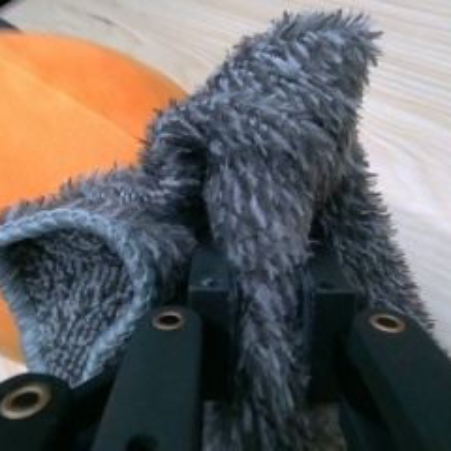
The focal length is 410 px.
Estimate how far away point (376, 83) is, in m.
0.227
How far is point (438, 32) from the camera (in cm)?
23.8
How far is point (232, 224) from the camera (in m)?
0.079
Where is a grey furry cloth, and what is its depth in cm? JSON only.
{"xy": [250, 175], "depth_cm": 7.8}
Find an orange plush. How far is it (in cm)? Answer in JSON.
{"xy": [25, 108], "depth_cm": 12.3}
